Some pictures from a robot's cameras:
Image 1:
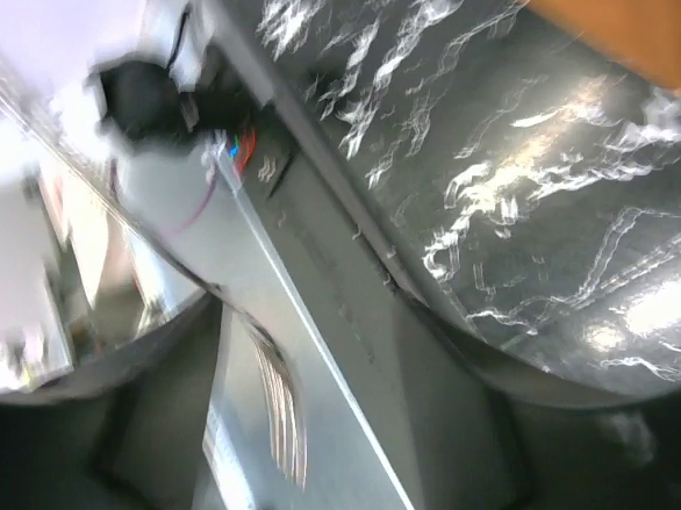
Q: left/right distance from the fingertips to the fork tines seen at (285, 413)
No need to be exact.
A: Left by 3 cm.
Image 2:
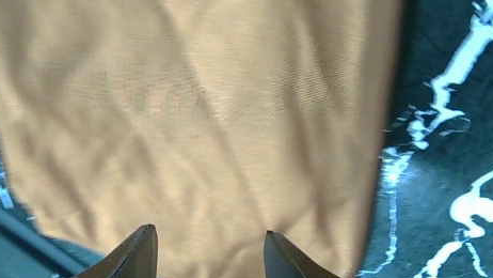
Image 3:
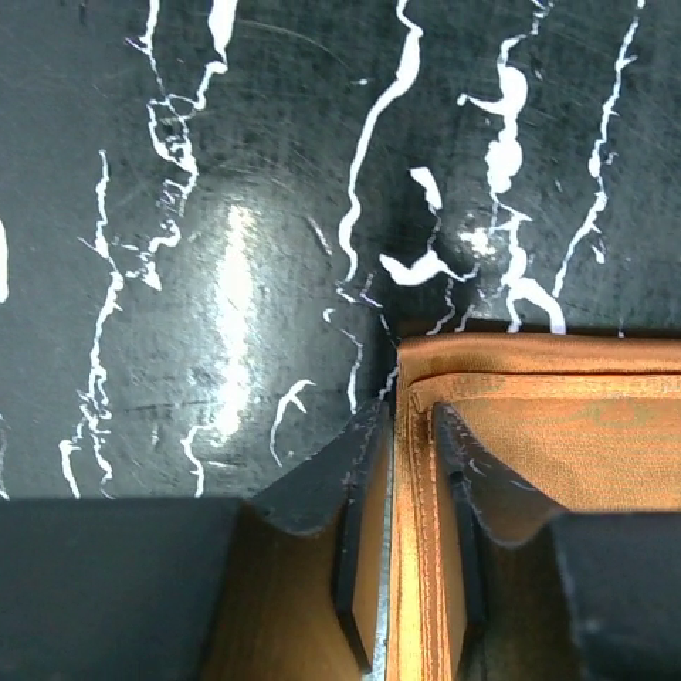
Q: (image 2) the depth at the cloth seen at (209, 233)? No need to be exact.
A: Approx. 23 cm.
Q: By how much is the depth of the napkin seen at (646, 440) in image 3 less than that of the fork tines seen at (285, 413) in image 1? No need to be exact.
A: 39 cm.
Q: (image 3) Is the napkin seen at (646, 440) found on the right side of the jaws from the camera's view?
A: Yes.
